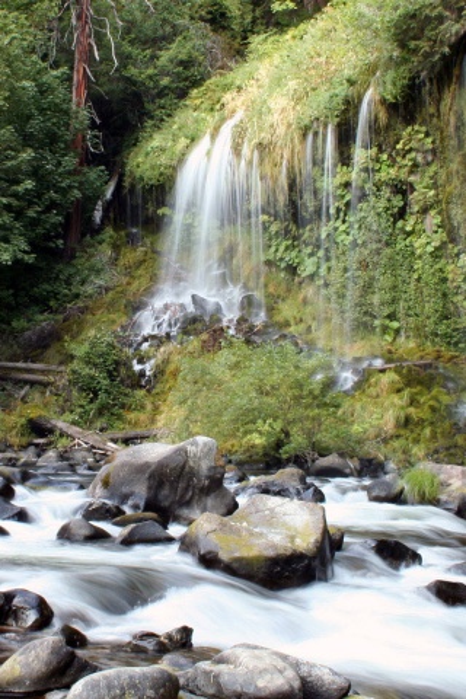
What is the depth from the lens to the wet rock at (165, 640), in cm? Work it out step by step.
Edges: (129, 645), (192, 636)
Real size across the view: about 37.7 cm
Apparent size = sqrt((192 - 129)^2 + (645 - 636)^2) = 64 px
Focal length: about 780 px
Depth = focal length * real size / apparent size = 780 * 37.7 / 64 = 459.5 cm
